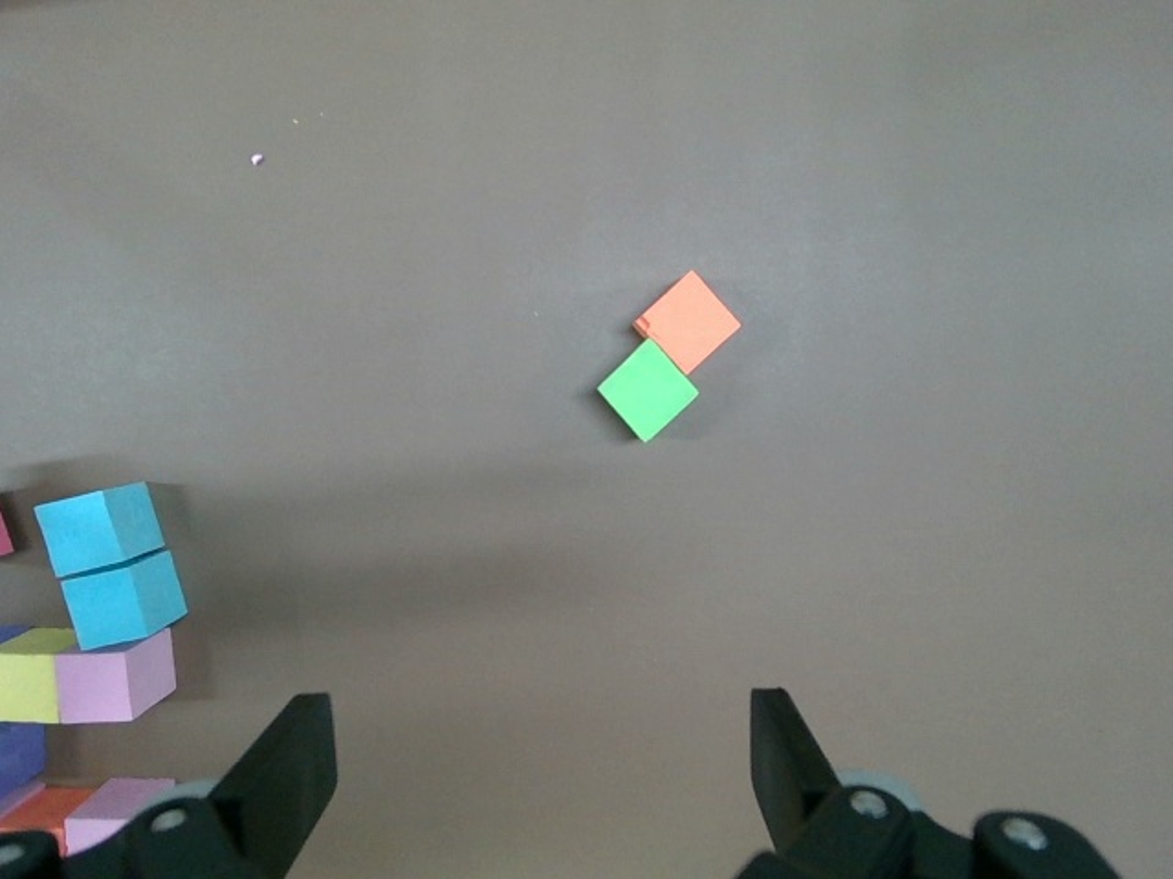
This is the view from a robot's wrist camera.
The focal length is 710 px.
To reach the yellow block @ [33, 654], the orange block @ [690, 321] would have to move horizontally in the image, toward the left.
compared to the orange block @ [690, 321], the light blue block @ [129, 603] is more to the left in this shot.
The direction the purple block @ [107, 685] must move sideways to be horizontally centred in the image is right.
Considering only the image's vertical axis, the way the orange block @ [690, 321] lies from the yellow block @ [33, 654] is up.
Vertical direction of the light blue block @ [129, 603] from the orange block @ [690, 321] in the frame: down
